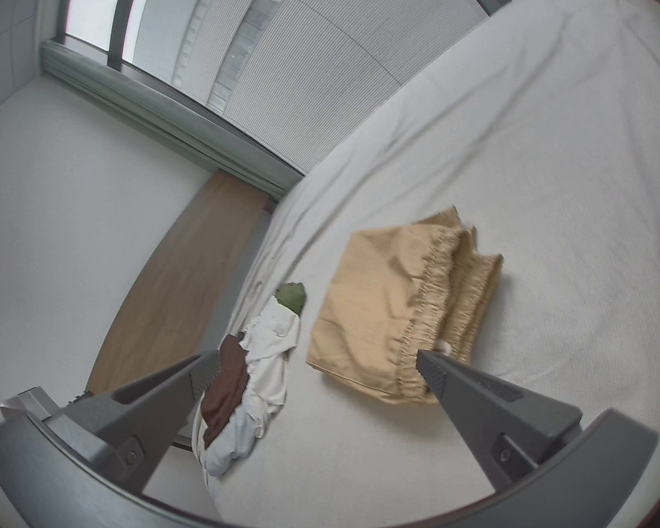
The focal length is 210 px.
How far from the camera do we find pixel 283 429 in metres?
0.33

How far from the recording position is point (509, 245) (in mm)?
188

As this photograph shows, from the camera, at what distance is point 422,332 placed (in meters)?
0.18

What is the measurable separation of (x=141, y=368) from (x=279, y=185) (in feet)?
4.01

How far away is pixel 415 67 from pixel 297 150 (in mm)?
770

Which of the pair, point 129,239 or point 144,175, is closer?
point 129,239

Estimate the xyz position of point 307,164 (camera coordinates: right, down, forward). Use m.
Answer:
(-0.133, -0.606, 1.206)

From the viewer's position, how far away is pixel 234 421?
1.313 feet

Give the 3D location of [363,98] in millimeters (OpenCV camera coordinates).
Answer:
(174, -789, 849)

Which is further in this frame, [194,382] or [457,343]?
[457,343]

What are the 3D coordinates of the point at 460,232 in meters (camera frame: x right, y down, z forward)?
(0.131, -0.030, 0.193)

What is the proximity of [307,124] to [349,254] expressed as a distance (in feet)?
3.26

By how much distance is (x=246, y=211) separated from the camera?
47.87 inches

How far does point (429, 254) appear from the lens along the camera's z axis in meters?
0.21

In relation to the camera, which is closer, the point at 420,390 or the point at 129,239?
the point at 420,390

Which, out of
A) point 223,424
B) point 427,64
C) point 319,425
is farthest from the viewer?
point 427,64

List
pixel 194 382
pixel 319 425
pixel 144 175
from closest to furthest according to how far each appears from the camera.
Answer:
pixel 194 382
pixel 319 425
pixel 144 175

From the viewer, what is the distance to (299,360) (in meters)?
0.40

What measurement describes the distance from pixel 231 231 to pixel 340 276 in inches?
38.37

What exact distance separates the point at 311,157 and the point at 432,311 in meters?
1.21

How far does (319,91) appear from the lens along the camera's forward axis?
0.85 meters

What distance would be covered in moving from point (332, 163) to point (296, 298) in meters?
0.64

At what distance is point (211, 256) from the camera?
3.290ft
